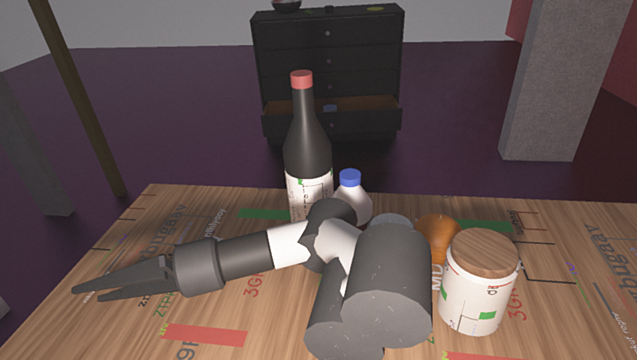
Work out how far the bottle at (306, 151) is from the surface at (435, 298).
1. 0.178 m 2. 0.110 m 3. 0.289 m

3

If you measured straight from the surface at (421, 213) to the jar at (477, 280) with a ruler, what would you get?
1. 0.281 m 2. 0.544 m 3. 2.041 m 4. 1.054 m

1

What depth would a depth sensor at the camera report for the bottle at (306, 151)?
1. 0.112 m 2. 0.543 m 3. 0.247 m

2

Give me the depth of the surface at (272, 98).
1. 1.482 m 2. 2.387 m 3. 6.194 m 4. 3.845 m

2

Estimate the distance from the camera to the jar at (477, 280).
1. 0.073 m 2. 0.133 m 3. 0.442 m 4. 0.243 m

3

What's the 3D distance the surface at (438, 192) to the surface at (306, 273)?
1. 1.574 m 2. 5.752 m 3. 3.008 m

1

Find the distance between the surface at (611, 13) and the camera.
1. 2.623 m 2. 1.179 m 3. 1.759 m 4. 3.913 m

3

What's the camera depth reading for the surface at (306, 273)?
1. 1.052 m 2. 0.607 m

2

